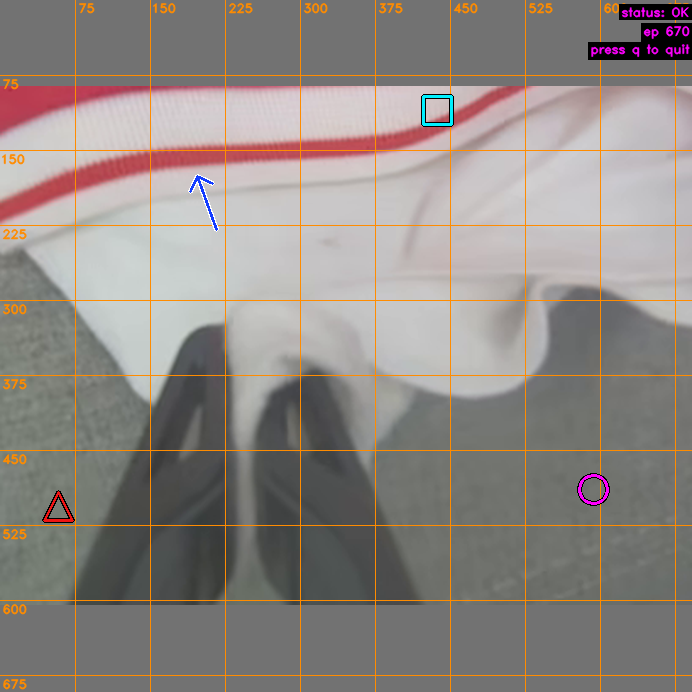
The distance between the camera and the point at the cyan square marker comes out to 15.3 cm.
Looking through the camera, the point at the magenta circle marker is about 16.5 cm away.
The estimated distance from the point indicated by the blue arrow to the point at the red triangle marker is 6.1 cm.
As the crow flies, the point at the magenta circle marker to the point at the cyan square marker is 7.9 cm.
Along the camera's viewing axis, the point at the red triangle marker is 13.5 cm out.
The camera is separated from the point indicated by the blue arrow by 14.4 cm.
